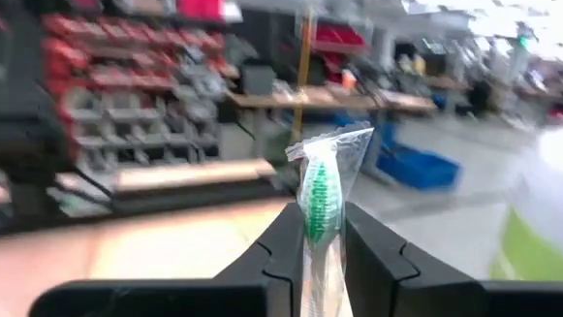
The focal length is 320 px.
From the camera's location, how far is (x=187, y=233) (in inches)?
16.46

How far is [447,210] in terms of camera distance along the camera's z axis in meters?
2.46

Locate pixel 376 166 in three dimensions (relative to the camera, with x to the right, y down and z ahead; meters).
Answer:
(0.940, 0.076, 3.079)

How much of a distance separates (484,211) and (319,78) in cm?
189.3

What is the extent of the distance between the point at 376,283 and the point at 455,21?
591.1 centimetres

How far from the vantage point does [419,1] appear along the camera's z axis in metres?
4.71

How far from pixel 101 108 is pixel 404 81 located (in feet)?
14.12

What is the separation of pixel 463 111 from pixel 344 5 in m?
2.64

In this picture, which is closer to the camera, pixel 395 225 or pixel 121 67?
pixel 121 67

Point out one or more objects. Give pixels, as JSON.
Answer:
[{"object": "wrapped green toothbrush", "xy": [321, 195]}]

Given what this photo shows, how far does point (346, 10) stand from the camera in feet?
15.28

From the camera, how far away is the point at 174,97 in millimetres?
1915

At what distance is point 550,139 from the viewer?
134 mm

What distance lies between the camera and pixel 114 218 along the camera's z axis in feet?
1.40

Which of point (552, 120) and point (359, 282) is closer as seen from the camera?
point (359, 282)

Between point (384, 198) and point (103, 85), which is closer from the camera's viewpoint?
point (103, 85)

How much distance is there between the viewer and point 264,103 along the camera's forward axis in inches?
79.24

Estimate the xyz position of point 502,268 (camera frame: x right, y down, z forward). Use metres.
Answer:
(0.098, 0.048, 0.134)
